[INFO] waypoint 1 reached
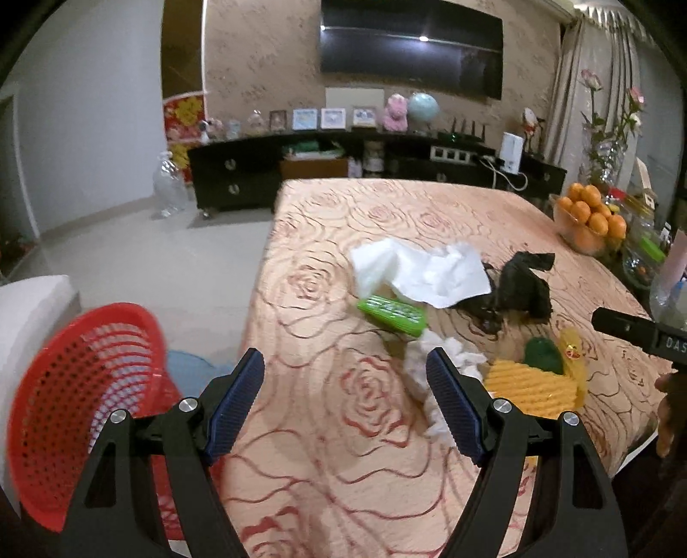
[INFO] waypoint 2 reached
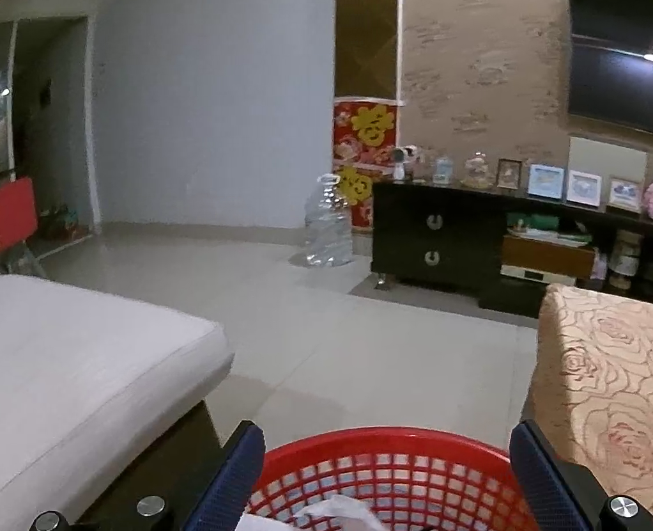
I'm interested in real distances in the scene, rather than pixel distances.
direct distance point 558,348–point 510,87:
59.4 inches
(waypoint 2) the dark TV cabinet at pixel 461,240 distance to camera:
55.1 inches
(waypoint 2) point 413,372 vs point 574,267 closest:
point 413,372
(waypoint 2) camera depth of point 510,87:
59.7 inches
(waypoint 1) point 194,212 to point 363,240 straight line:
61.2 inches
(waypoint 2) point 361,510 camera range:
6.7 inches
